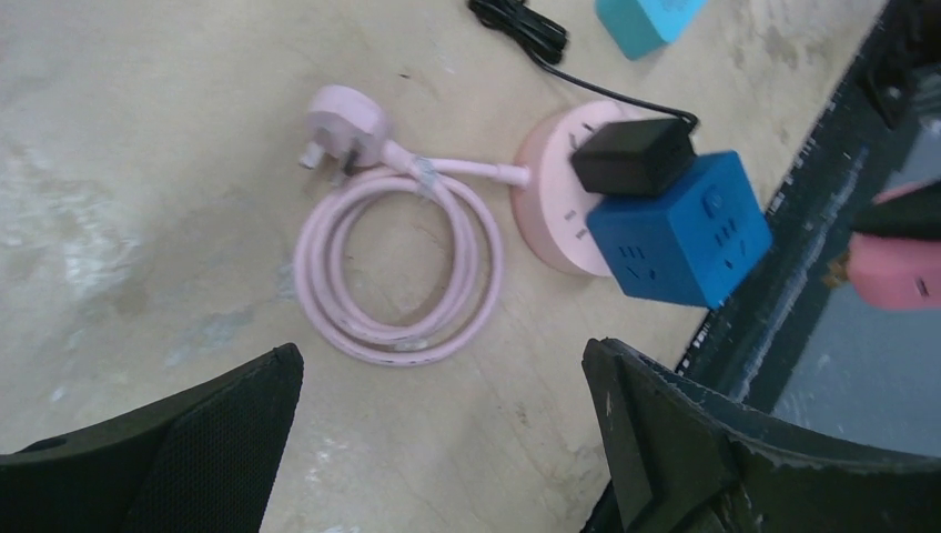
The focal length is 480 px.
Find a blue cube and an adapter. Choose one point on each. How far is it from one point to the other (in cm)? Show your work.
Blue cube: pixel (684, 241), depth ≈ 21.9 cm
Adapter: pixel (631, 160), depth ≈ 22.2 cm
Offset in the image plane ≈ 4.4 cm
Depth offset = 22.2 - 21.9 = 0.3 cm
Straight-line distance = √(offset in the image plane² + depth offset²) = √(4.4² + 0.3²) = 4.4 cm
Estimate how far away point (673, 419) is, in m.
0.091
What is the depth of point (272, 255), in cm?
22.3
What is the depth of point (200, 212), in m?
0.208
